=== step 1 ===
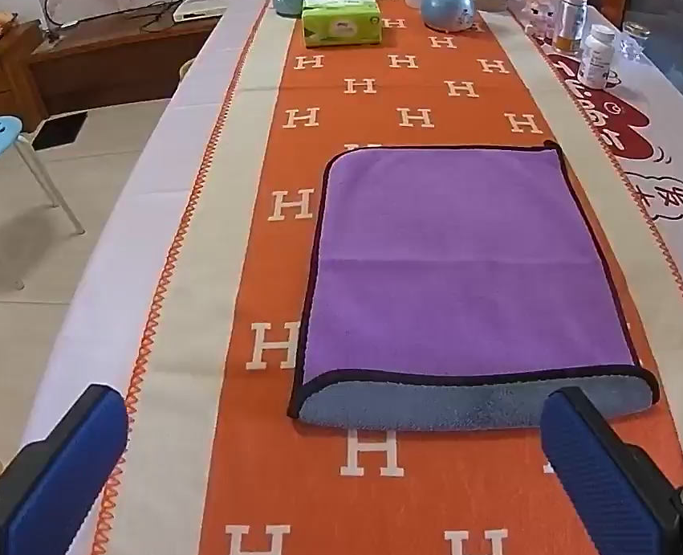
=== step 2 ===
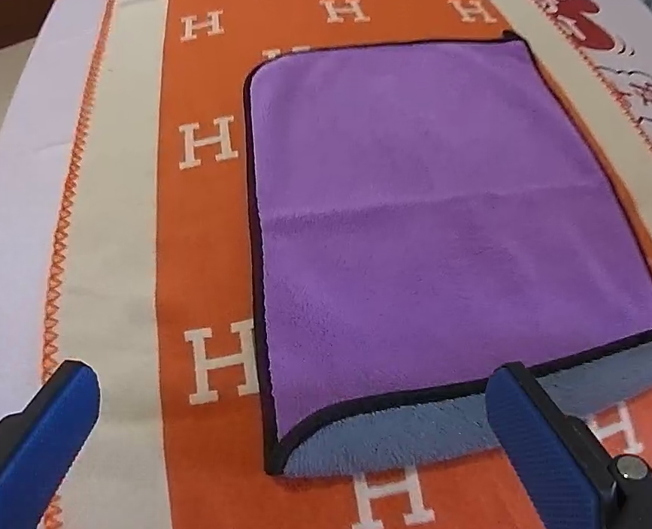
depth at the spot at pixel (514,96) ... 14.6 inches
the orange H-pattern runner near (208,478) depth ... 9.0 inches
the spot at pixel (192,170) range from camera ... 12.9 inches
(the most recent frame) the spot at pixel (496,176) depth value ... 12.8 inches
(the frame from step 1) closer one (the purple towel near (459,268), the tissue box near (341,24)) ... the purple towel
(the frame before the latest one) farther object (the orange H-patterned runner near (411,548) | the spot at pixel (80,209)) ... the spot at pixel (80,209)
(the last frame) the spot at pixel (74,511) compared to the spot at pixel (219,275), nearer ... the spot at pixel (74,511)
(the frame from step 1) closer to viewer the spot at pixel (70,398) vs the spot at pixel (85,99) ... the spot at pixel (70,398)
